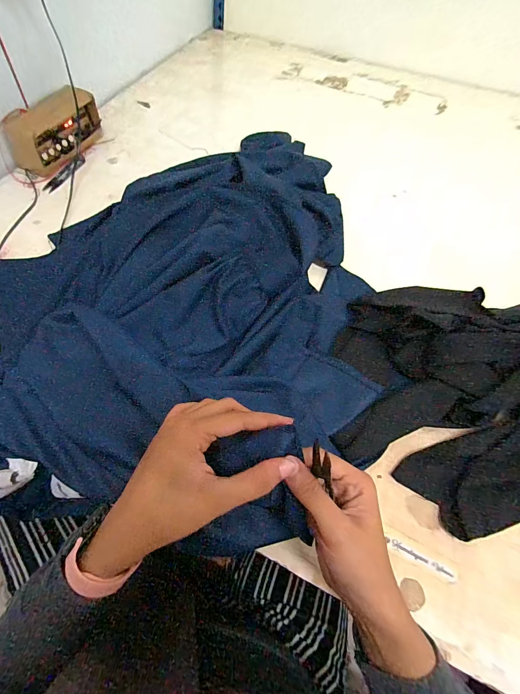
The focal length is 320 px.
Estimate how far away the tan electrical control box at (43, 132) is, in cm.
62.6
